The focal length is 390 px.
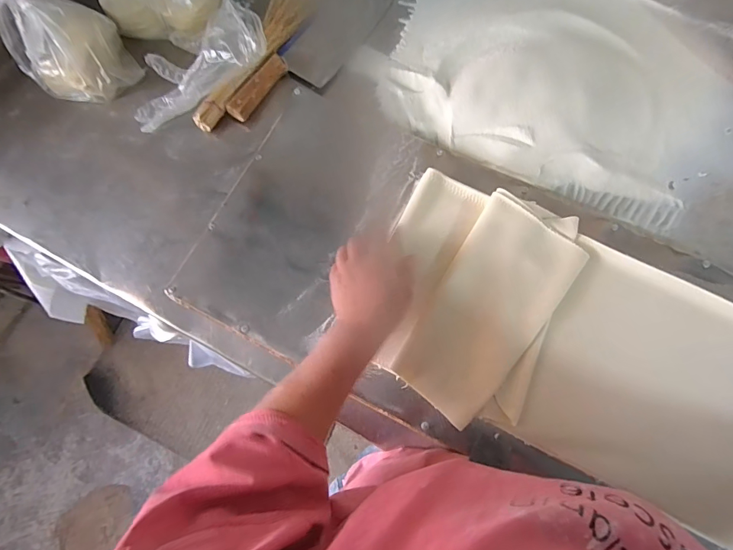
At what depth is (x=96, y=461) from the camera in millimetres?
1280

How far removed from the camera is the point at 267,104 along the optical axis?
0.609m

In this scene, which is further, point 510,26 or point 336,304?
point 510,26

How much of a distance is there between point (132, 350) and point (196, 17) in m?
1.069

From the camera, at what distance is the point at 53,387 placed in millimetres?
1364

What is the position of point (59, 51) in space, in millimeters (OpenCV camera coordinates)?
(-436, -319, 560)

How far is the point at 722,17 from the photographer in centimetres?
59.0

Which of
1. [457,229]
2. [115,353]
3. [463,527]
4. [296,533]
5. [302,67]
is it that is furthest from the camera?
[115,353]

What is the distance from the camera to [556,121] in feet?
1.808

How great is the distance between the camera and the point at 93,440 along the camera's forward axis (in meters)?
1.293

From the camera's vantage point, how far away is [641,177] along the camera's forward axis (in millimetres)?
549

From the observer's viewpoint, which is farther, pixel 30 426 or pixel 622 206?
pixel 30 426

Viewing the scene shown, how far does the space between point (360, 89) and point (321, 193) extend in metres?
0.186

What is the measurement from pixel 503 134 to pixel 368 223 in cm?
23.8

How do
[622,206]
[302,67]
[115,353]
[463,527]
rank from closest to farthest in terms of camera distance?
1. [463,527]
2. [622,206]
3. [302,67]
4. [115,353]

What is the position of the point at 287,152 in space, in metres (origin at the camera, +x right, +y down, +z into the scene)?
(-0.113, -0.177, 0.564)

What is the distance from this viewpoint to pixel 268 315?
1.680ft

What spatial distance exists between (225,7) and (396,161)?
33.6 cm

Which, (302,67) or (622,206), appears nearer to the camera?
(622,206)

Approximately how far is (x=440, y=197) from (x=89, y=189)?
0.520 meters

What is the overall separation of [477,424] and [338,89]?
1.675ft

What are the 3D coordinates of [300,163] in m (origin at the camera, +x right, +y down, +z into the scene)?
(-0.093, -0.160, 0.559)

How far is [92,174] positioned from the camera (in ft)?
1.980
